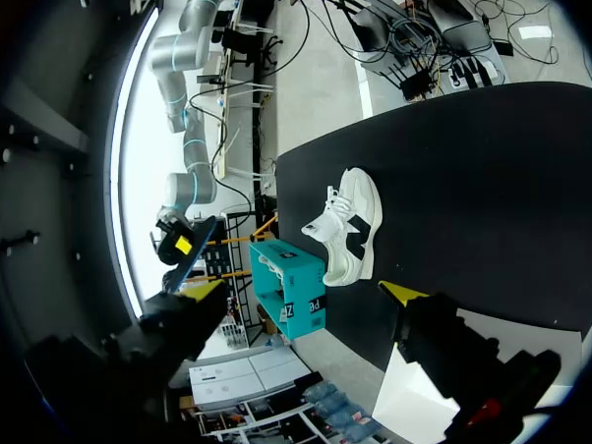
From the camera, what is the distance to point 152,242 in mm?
2114

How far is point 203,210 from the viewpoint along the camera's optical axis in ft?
10.091

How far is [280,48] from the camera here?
2320 millimetres

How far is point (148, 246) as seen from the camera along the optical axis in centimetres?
268.3

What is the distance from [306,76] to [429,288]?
2.376 meters

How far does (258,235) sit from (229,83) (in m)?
2.417

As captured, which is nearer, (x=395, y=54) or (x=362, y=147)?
(x=362, y=147)

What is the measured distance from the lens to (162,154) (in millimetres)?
2650

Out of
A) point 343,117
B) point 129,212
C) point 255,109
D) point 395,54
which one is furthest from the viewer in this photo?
point 255,109

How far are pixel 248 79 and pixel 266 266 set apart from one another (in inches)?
138.92

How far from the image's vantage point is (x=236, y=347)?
3007 millimetres

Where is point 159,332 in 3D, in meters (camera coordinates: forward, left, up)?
(0.056, 0.050, -0.042)

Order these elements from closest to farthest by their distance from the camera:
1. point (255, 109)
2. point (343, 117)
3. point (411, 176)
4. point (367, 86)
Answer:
point (411, 176), point (367, 86), point (343, 117), point (255, 109)

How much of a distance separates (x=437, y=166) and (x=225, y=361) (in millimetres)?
3728

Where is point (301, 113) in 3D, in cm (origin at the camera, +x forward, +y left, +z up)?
(210.7, -5.9, 122.2)

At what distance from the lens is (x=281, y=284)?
1070 millimetres

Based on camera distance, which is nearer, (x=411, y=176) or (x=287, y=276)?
(x=411, y=176)

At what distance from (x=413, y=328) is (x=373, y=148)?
0.463 meters

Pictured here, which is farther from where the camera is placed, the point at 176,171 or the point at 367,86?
the point at 176,171

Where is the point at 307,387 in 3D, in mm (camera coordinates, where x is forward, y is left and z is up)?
(2200, -146, -2320)

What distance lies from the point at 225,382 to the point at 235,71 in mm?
5140

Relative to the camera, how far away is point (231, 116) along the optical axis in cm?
313.3

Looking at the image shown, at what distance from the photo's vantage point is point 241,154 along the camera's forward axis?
10.853 ft
